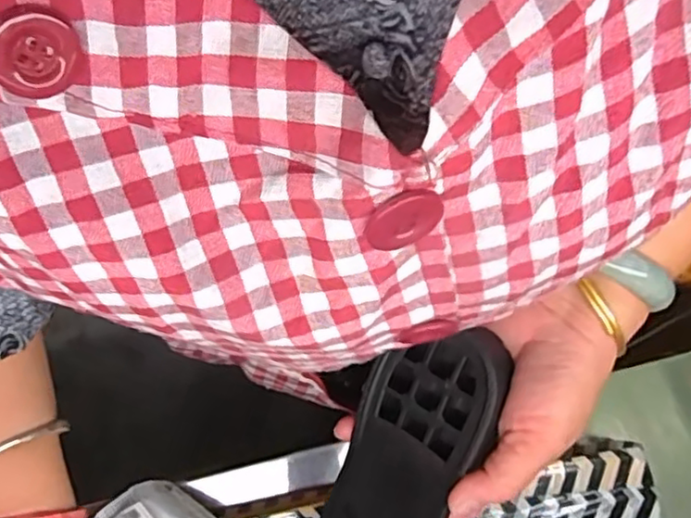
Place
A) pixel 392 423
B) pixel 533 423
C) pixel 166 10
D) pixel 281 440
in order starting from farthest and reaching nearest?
pixel 281 440 > pixel 392 423 > pixel 533 423 > pixel 166 10

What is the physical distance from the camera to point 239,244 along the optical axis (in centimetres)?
19.8

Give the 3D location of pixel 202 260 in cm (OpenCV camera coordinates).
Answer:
(-4.5, 0.1, 19.4)

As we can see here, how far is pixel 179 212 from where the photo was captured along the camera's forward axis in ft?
0.611

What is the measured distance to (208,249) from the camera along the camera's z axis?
0.195 metres

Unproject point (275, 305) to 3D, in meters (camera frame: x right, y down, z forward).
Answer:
(-0.024, 0.015, 0.210)

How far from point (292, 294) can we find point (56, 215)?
0.260ft

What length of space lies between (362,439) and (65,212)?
0.796 ft

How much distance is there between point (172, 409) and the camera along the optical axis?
1108 millimetres

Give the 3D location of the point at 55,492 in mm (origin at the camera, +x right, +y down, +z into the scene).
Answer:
(-143, 115, 293)

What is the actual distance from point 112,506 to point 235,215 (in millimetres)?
320

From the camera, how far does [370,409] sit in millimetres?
361

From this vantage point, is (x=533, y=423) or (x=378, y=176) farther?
(x=533, y=423)

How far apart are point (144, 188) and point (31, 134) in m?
0.034

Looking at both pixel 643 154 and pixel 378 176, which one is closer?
pixel 378 176

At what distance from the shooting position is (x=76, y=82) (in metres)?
0.160

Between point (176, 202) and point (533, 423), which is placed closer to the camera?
point (176, 202)

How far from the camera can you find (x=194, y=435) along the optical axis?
43.06 inches

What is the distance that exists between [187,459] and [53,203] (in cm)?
99.0

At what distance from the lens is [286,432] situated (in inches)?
43.67

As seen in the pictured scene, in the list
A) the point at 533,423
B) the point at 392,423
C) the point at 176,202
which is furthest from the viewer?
the point at 392,423

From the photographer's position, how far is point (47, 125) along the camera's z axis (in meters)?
0.163

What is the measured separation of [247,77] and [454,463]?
9.24 inches
